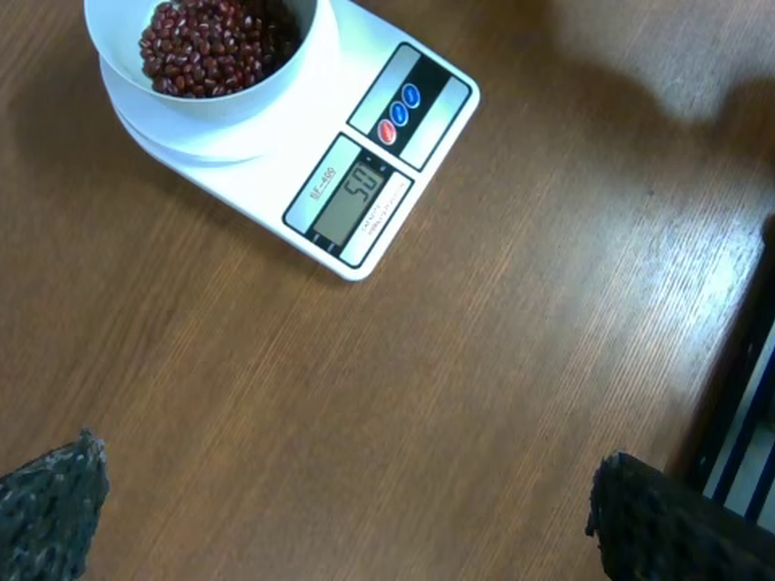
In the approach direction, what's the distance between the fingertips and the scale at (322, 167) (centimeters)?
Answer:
25.0
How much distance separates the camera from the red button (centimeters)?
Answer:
32.7
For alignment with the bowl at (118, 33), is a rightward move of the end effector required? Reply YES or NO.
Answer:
NO
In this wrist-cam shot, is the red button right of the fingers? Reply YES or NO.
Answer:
YES
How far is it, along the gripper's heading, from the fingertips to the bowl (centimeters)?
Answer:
24.4
